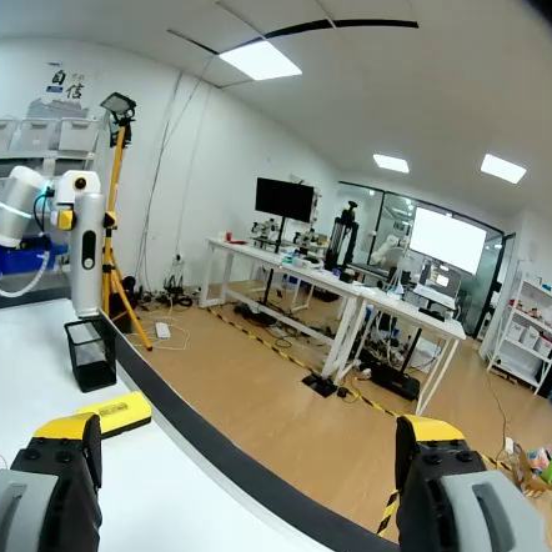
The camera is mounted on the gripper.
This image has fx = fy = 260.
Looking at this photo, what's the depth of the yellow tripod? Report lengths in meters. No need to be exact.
1.80 meters
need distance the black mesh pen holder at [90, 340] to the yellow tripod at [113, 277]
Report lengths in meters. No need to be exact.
1.61 meters
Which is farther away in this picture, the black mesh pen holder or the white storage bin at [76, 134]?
the white storage bin
